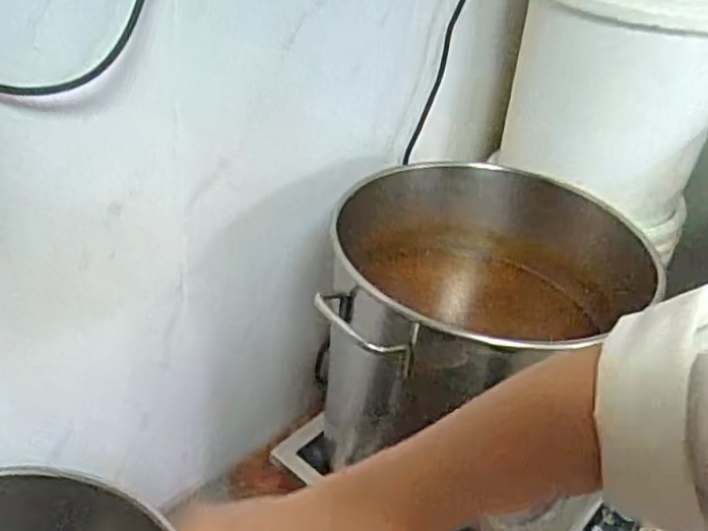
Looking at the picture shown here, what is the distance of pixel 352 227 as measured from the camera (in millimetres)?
945

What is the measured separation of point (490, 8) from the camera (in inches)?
45.06

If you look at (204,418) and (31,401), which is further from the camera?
(204,418)

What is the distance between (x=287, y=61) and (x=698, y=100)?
2.134 feet

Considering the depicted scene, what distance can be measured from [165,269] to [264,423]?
387 millimetres

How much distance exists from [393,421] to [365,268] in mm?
288

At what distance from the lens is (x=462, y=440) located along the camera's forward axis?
1.241 feet

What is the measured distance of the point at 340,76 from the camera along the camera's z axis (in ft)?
3.472

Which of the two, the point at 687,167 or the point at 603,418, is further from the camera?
the point at 687,167

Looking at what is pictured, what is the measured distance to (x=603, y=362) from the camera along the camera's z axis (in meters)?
0.375

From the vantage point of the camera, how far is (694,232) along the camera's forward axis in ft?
3.572

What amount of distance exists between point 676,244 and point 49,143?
92.2 cm

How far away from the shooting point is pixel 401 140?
4.106 ft

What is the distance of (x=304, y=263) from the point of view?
1.094m

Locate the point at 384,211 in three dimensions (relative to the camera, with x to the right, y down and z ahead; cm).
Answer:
(4.0, -7.5, 94.2)

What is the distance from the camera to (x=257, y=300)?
1052 millimetres

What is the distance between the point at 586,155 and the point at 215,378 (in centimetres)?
70.4

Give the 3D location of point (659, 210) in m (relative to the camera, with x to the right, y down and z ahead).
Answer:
(0.462, -0.086, 1.076)

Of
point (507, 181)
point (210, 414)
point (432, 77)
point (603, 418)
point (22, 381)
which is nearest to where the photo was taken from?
point (603, 418)

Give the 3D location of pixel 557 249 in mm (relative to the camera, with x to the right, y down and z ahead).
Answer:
(276, -23, 964)

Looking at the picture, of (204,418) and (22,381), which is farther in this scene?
(204,418)

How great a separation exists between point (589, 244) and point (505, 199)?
128 mm

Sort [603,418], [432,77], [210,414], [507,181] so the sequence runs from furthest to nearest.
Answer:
[432,77] → [210,414] → [507,181] → [603,418]
